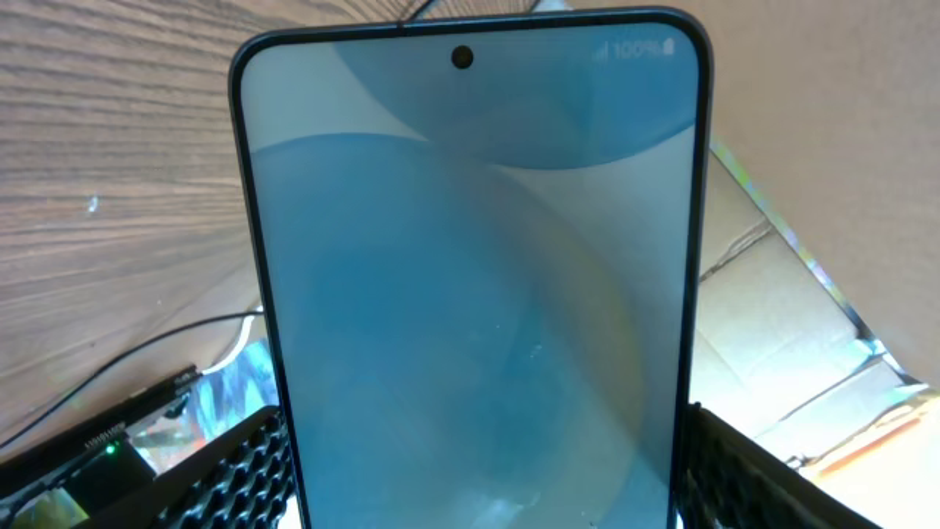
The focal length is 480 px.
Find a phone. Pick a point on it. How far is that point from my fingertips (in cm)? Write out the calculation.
Where the fingertips would meet: pixel (466, 434), depth ≈ 9.5 cm
Phone: pixel (472, 152), depth ≈ 7.3 cm
Ahead = object depth - fingertip depth = 7.3 - 9.5 = -2.2 cm
Right of the fingertips ≈ 0.1 cm
Down from the fingertips ≈ -5.1 cm
Straight-line distance = sqrt(ahead^2 + right^2 + down^2) = sqrt((-2.2)^2 + 0.1^2 + (-5.1)^2) = 5.6 cm
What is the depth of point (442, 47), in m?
0.069
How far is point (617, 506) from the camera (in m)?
0.089
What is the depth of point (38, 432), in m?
0.408
